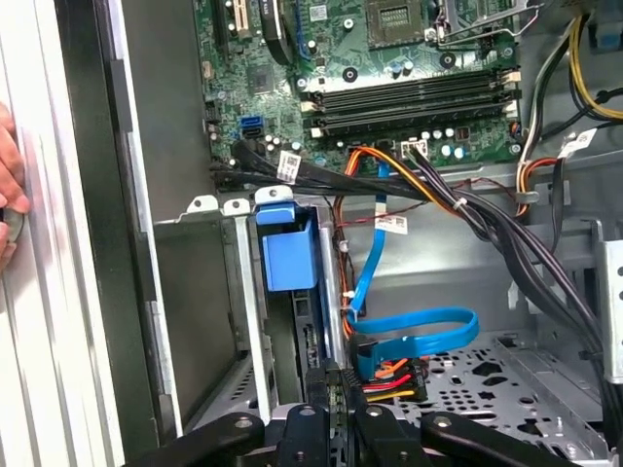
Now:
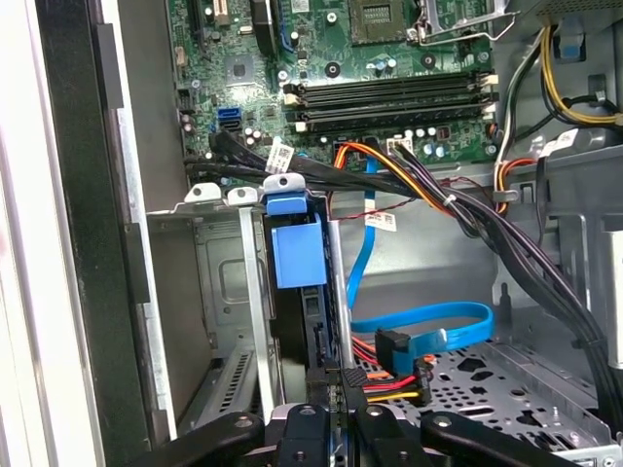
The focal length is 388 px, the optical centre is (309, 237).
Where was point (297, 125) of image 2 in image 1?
[313, 131]
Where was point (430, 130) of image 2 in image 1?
[448, 132]
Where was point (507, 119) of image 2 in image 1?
[533, 116]
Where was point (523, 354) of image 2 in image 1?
[545, 361]
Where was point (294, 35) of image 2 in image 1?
[311, 44]
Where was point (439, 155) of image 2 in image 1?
[458, 156]
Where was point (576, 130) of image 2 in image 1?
[595, 130]
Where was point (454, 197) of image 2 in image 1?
[464, 200]
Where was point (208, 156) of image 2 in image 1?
[232, 162]
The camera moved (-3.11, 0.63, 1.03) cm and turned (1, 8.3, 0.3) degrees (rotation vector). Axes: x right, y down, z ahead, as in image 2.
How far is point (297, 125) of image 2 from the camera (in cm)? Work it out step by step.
In image 1: (313, 131)
Lens distortion: small
Corrected for the turn = (313, 131) rotated by (-1, -8.3, -0.3) degrees = (256, 137)
Parallax in x = 256 - 297 = -41 px
Pixels from centre = 256 - 309 = -53 px
Depth = (focal length × move right - pixels from centre × move ahead) / parallax = (388 × (-3.11) - (-53) × 1.03) / (-41) = (-1206.68 - (-54.59)) / (-41) = -1152.09 / (-41) = 28.1 cm
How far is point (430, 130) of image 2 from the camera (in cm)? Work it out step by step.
In image 1: (448, 132)
Lens distortion: small
Corrected for the turn = (448, 132) rotated by (-1, -8.3, -0.3) degrees = (386, 143)
Parallax in x = 386 - 430 = -44 px
Pixels from centre = 386 - 309 = 77 px
Depth = (focal length × move right - pixels from centre × move ahead) / parallax = (388 × (-3.11) - 77 × 1.03) / (-44) = (-1206.68 - 79.31) / (-44) = -1285.99 / (-44) = 29.2 cm
